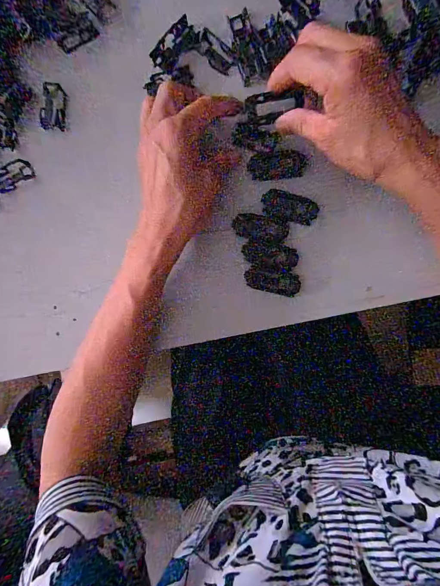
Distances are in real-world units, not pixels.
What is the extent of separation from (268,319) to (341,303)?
2.86 inches

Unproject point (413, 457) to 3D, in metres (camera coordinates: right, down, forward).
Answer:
(0.174, 0.149, 0.297)

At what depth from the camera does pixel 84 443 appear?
250 mm

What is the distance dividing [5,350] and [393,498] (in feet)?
1.641

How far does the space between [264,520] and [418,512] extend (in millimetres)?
103

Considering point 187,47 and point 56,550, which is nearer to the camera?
point 56,550

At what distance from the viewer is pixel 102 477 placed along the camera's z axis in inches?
9.72

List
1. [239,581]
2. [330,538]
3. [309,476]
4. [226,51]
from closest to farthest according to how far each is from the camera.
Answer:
1. [239,581]
2. [330,538]
3. [309,476]
4. [226,51]

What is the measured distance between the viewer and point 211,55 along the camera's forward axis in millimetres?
300

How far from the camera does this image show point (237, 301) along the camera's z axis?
331mm

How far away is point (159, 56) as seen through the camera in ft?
0.981

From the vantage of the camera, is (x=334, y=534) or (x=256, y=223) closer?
(x=334, y=534)

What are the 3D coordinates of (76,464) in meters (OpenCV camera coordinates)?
(-0.108, 0.129, 0.247)

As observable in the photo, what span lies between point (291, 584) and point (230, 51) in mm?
408

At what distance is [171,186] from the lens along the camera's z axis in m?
0.247

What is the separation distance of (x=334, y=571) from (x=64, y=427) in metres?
0.213

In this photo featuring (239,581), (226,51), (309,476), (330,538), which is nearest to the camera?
(239,581)

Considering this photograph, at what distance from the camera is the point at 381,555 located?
20.4cm

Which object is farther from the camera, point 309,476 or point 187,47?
point 187,47

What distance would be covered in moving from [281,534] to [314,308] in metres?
0.190

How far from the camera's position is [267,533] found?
0.728 ft

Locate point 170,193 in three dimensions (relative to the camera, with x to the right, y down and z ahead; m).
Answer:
(-0.038, -0.075, 0.249)

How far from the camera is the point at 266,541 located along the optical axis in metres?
0.217
